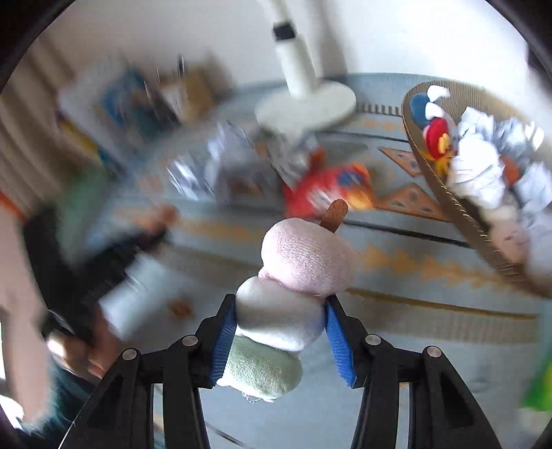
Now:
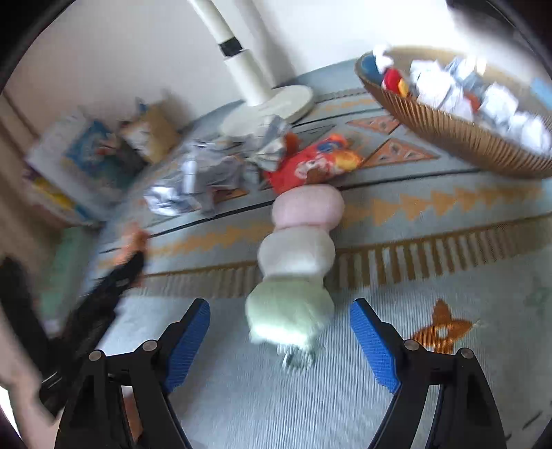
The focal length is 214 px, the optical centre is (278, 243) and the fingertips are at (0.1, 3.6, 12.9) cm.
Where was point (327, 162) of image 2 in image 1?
[339, 198]
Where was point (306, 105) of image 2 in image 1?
[346, 111]
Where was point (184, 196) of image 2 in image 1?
[204, 182]
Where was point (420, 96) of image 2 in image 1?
[458, 158]
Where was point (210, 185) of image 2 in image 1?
[231, 179]
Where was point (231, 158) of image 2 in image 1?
[255, 158]
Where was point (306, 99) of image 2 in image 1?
[348, 106]
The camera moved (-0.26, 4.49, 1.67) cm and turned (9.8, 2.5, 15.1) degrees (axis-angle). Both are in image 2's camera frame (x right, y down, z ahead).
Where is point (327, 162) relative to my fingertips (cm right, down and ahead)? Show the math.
Match in image 1: (339, 198)
Lens distortion: small
Corrected for the turn = (339, 198) rotated by (-9.8, -2.5, -15.1) degrees = (319, 223)
Parallax in y = 223 - 162 = 61 px
Pixels from centre = 223 - 243 = -20 px
Depth = (focal length * move down - pixels from centre * move ahead) / parallax = (214 * 4.49 - (-20) * 1.67) / 61 = (960.86 - (-33.4)) / 61 = 994.26 / 61 = 16.3 cm
Right of the camera ≈ 4.0 cm
Down from the camera ≈ -6.6 cm
From the fingertips = (right, down, depth) - fingertips = (4.0, -6.6, 16.3) - (0.1, 3.6, 12.9) = (3.9, -10.2, 3.4) cm
Between the fingers? no
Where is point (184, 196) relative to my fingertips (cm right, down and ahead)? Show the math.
Match in image 1: (204, 182)
Lens distortion: small
Corrected for the turn = (204, 182) rotated by (-9.8, -2.5, -15.1) degrees = (187, 241)
Parallax in y = 241 - 196 = 45 px
Pixels from centre = 241 - 243 = -2 px
Depth = (focal length * move down - pixels from centre * move ahead) / parallax = (214 * 4.49 - (-2) * 1.67) / 45 = (960.86 - (-3.34)) / 45 = 964.2 / 45 = 21.4 cm
Right of the camera ≈ -10.3 cm
Down from the camera ≈ -5.3 cm
From the fingertips = (right, down, depth) - fingertips = (-10.3, -5.3, 21.4) - (0.1, 3.6, 12.9) = (-10.4, -8.9, 8.5) cm
Between the fingers? no
